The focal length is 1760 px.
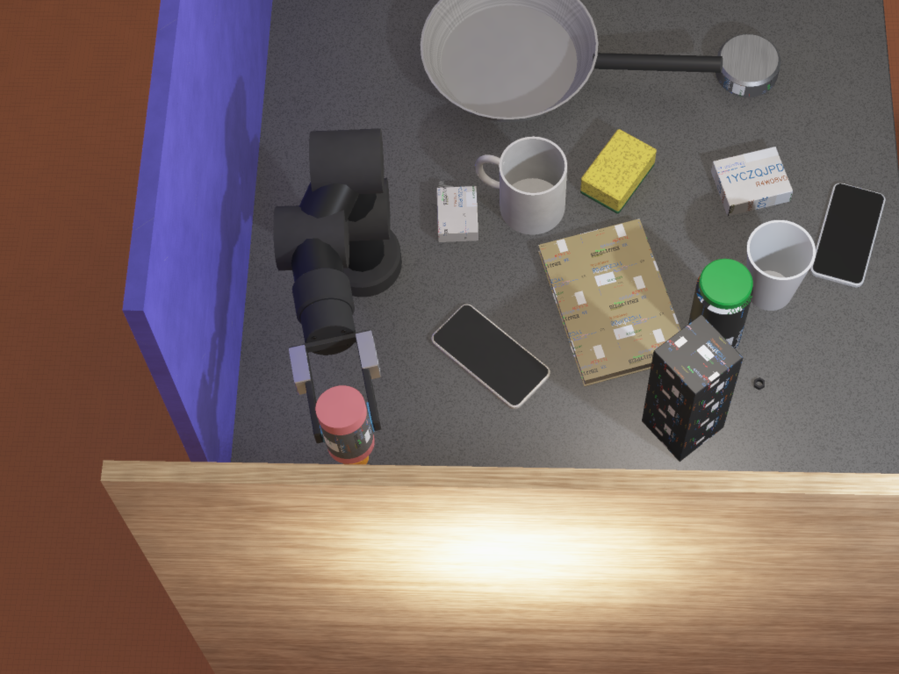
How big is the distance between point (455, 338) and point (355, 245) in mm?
176

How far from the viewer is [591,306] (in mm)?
2232

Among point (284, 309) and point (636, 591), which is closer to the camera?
point (636, 591)

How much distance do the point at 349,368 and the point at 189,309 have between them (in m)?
0.37

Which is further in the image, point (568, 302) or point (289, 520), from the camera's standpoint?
point (568, 302)

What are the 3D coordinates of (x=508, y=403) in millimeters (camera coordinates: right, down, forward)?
(74, 82, 2189)

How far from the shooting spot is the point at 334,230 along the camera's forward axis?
202.7 cm

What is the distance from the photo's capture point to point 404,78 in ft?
7.91

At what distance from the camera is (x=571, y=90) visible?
7.772 feet

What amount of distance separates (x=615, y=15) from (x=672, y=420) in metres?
0.66

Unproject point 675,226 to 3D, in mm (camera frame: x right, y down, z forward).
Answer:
(295, -144, 2298)

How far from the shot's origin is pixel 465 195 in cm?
230.1

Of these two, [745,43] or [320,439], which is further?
[745,43]

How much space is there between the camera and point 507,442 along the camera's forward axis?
2175 millimetres

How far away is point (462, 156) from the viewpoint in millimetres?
2354

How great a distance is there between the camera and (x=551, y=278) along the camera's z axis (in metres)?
2.25

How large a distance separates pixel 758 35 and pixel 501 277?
49.6 cm
